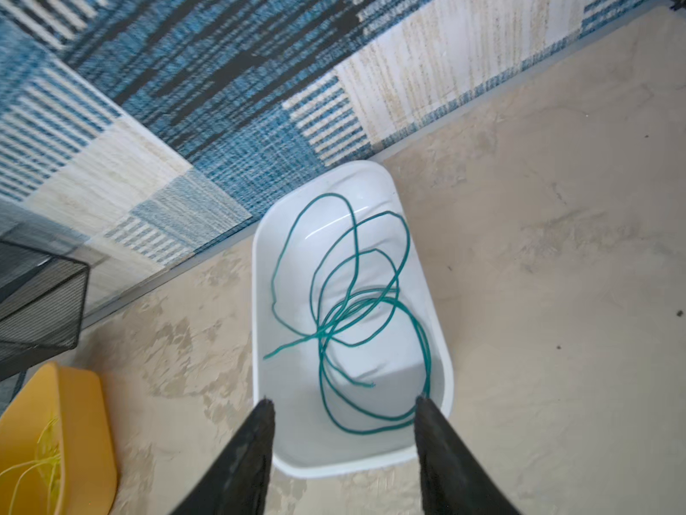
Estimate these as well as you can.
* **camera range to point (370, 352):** 0.282 metres.
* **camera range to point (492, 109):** 0.322 metres.
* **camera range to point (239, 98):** 0.317 metres.
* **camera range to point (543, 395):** 0.214 metres.
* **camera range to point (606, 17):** 0.312 metres.
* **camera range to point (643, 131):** 0.247 metres.
